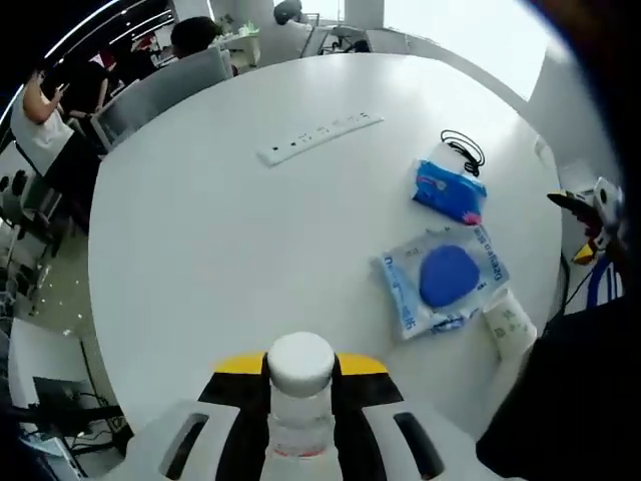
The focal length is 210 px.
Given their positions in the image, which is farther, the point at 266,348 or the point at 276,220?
the point at 276,220

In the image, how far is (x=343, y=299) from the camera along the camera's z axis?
261 millimetres

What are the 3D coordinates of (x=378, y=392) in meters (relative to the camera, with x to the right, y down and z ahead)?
(0.026, 0.054, 0.068)

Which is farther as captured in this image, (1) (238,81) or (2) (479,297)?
(1) (238,81)

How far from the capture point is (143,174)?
416 mm

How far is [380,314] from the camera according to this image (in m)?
0.248

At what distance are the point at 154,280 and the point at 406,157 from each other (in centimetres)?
50.4

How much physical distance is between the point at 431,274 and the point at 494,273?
12.7 centimetres

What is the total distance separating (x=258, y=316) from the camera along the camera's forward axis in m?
0.263

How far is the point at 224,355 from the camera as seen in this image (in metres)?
0.247

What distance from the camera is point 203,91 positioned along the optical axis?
57.5cm

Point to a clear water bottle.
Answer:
[300,373]

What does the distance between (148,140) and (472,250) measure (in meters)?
0.936

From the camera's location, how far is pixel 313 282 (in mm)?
272

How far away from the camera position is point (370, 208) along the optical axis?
0.302 metres

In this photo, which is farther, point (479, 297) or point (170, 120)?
point (170, 120)

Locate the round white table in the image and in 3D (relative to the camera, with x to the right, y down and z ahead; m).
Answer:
(220, 251), at (-0.139, -0.005, 0.302)

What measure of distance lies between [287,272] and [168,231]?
0.815 ft

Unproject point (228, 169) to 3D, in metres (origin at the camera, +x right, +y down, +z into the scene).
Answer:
(-0.160, -0.162, 0.363)
